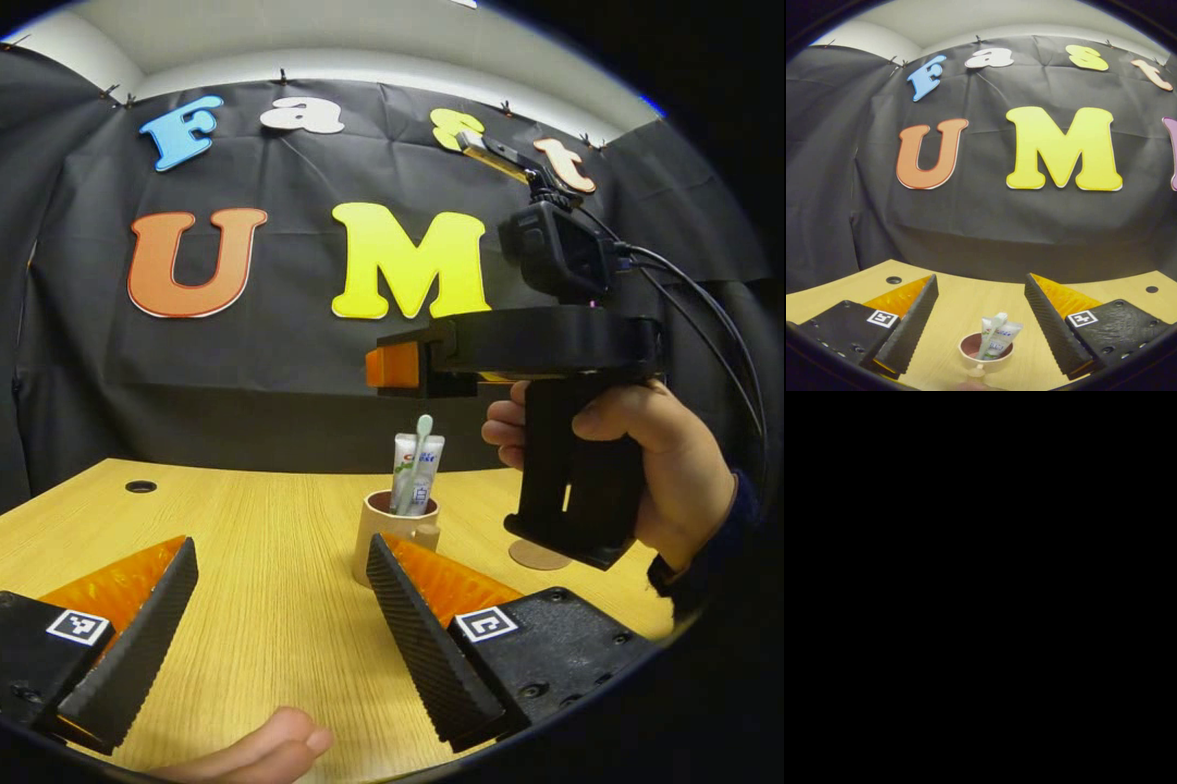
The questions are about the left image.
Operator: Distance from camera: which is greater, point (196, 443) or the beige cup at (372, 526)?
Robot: point (196, 443)
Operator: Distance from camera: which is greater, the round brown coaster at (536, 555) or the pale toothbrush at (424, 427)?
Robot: the round brown coaster
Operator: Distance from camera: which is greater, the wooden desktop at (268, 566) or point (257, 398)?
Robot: point (257, 398)
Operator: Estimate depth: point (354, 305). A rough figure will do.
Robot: 67 cm
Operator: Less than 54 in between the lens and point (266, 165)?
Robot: yes
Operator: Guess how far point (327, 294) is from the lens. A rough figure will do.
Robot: 65 cm
